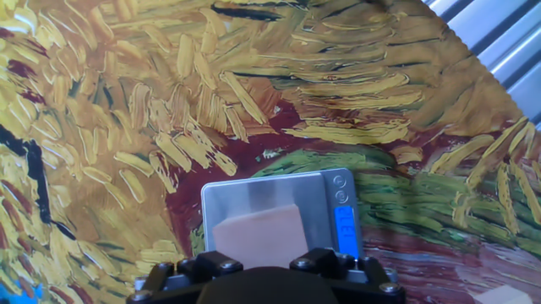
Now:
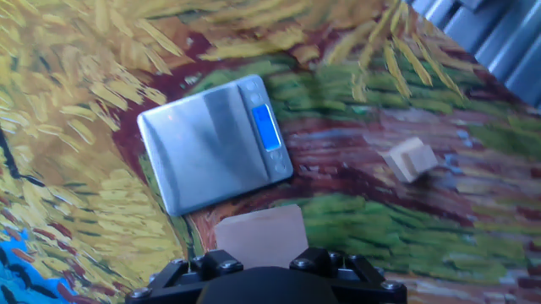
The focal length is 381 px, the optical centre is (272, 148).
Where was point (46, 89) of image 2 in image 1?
[102, 127]
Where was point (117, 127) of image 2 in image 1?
[174, 190]
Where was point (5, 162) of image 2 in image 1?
[37, 200]
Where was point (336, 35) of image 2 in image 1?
[445, 142]
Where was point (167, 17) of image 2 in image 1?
[258, 77]
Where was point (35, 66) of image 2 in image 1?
[97, 97]
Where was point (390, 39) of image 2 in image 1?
[507, 161]
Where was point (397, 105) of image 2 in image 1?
[501, 241]
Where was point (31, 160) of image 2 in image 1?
[67, 205]
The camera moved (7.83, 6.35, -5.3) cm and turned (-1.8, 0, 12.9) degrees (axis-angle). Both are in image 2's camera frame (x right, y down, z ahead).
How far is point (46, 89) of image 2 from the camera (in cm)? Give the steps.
Match in image 1: (102, 127)
Lens distortion: small
Corrected for the turn = (102, 127) rotated by (1.8, 0, -12.9) degrees = (100, 154)
Parallax in y = 154 − 89 = 65 px
Pixels from centre = 154 − 148 = 6 px
Depth = (focal length × move down − pixels from centre × move ahead) / parallax = (381 × 6.35 − 6 × (-5.3)) / 65 = (2419.35 − (-31.8)) / 65 = 2451.15 / 65 = 37.7 cm
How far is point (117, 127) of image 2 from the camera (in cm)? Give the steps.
Match in image 1: (174, 190)
Lens distortion: small
Corrected for the turn = (174, 190) rotated by (1.8, 0, -12.9) degrees = (185, 199)
Parallax in y = 199 − 127 = 72 px
Pixels from centre = 199 − 148 = 51 px
Depth = (focal length × move down − pixels from centre × move ahead) / parallax = (381 × 6.35 − 51 × (-5.3)) / 72 = (2419.35 − (-270.3)) / 72 = 2689.65 / 72 = 37.4 cm
